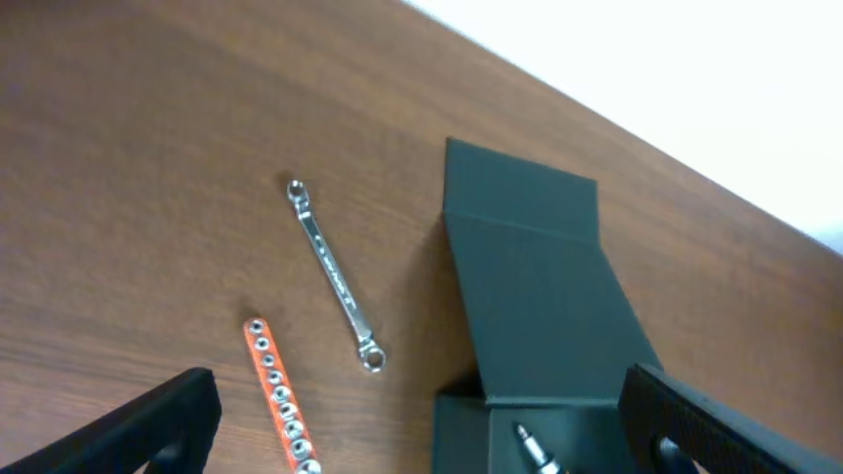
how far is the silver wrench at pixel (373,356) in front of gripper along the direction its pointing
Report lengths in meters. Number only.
0.204

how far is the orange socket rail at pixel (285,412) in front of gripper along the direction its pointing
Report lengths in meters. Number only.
0.144

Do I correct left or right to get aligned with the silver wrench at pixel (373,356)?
left

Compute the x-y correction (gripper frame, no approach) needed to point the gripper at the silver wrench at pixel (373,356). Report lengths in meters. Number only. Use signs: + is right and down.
(-0.040, 0.171)

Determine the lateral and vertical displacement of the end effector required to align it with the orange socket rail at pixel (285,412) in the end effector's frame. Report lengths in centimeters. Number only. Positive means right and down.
(-9.6, 17.0)

